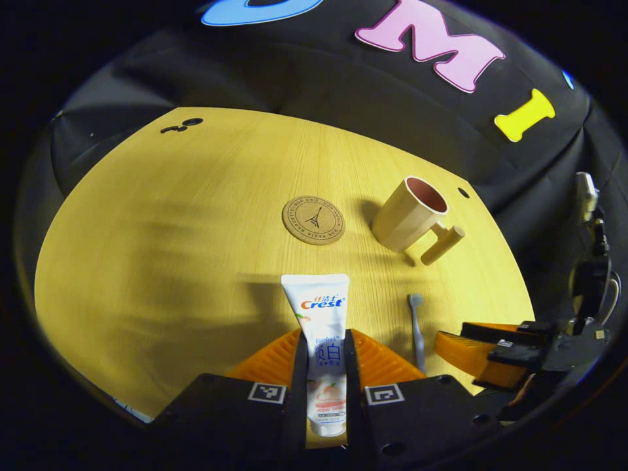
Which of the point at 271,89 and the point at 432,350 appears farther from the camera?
the point at 271,89

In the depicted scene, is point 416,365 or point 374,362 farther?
point 416,365

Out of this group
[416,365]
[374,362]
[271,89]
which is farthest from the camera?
[271,89]

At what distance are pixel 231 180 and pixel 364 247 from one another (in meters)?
0.220

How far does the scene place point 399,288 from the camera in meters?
0.250

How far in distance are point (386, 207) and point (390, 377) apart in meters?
0.243

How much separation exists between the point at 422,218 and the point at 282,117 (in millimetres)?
470

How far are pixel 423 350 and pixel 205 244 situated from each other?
29.6cm

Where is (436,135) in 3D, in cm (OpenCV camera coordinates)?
(35.8, -34.8, 48.1)

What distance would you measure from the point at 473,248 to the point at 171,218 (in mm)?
569

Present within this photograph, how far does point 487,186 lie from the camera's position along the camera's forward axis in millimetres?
618

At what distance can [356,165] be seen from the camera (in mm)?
415

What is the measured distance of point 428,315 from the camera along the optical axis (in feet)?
0.773

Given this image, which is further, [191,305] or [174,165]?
[174,165]

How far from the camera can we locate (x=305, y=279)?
4.31 inches

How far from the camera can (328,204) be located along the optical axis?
0.306 m

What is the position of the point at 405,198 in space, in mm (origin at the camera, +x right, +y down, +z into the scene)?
(112, -52, 236)

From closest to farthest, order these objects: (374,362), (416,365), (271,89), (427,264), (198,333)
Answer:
(374,362) < (198,333) < (416,365) < (427,264) < (271,89)

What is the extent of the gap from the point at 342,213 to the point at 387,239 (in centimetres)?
7.9

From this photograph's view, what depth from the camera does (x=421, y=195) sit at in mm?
272

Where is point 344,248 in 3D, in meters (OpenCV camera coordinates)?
(0.039, 0.020, 0.266)

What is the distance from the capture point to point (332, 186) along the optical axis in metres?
0.344

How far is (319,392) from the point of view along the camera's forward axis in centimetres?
9.9
